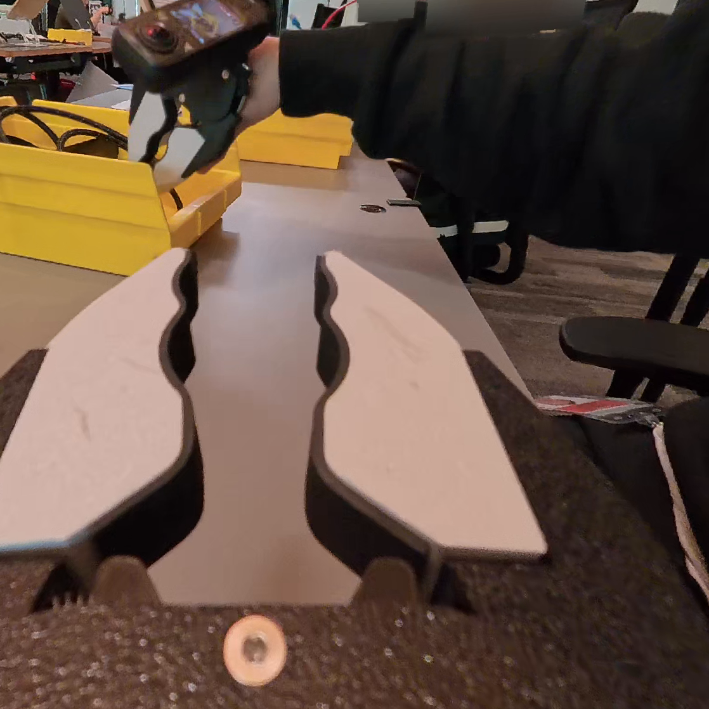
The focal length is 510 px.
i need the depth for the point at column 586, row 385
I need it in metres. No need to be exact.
Looks like 1.80 metres.
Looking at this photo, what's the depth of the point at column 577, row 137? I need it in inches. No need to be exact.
Its depth is about 15 inches.
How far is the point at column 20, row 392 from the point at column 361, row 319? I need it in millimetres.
Around 62 millimetres, point to point.
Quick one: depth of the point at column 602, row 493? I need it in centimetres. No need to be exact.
About 8 centimetres.
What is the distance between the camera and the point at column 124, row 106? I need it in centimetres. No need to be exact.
Roughly 115 centimetres from the viewpoint.
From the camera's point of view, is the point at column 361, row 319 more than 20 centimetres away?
no
